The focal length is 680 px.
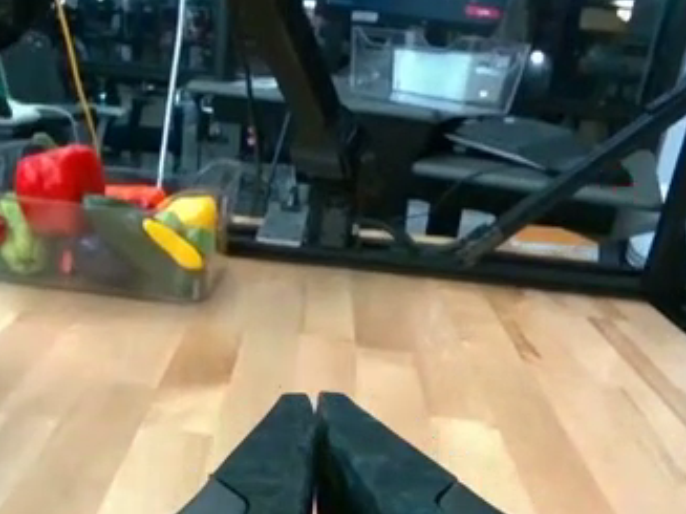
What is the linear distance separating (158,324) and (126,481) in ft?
0.713

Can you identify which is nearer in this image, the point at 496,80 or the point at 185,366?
the point at 185,366

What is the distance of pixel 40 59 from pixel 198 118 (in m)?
1.901

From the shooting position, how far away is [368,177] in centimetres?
74.9

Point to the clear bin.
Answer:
(101, 252)

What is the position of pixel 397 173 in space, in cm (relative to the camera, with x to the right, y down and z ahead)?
(8.1, -13.0, 110.4)

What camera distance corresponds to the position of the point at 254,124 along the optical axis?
46.72 inches

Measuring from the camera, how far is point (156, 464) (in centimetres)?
37.0

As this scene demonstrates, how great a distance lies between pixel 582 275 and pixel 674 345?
0.146m

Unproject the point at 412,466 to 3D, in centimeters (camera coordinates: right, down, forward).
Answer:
(0.8, 2.4, 7.6)

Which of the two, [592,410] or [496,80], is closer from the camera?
[592,410]

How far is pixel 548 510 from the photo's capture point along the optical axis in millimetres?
387

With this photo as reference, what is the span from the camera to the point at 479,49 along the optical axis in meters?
1.179

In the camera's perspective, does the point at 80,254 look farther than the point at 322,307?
No

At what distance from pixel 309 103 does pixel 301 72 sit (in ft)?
0.134

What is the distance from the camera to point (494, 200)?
106.2cm

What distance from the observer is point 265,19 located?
0.567 metres

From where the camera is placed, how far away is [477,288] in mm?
749
